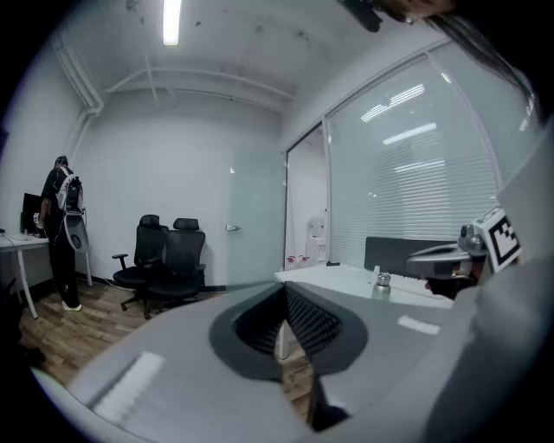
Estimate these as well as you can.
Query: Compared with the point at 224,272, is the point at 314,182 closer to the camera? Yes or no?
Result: no
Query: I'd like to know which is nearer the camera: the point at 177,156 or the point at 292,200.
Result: the point at 177,156
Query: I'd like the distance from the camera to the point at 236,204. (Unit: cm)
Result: 179 cm
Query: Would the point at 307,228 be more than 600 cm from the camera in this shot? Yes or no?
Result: no
